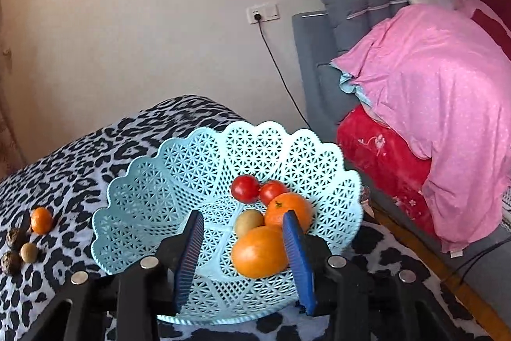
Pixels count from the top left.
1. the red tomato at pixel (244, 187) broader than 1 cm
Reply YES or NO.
YES.
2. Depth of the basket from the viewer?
26.5 cm.
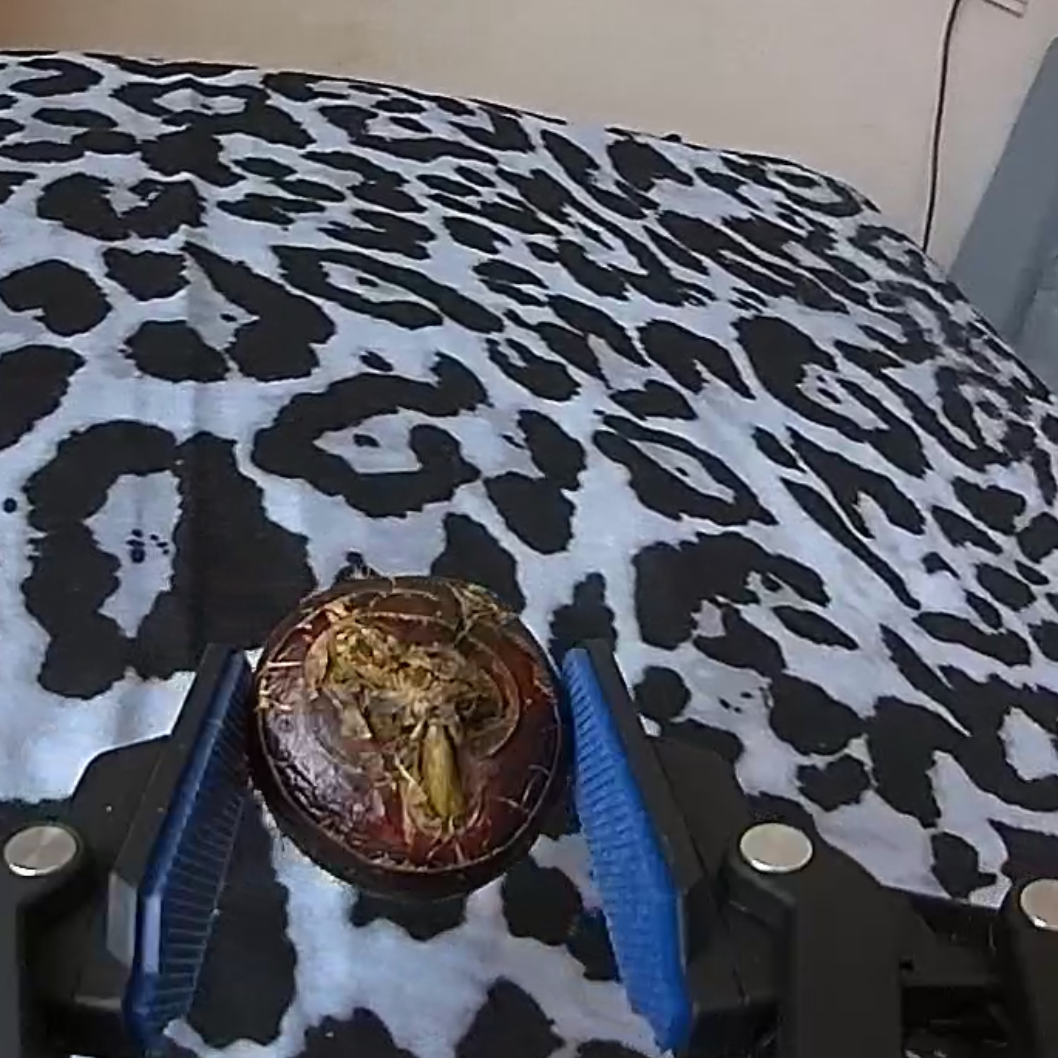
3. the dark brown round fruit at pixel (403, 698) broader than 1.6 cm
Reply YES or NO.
YES.
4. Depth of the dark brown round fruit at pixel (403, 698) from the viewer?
10.6 cm.
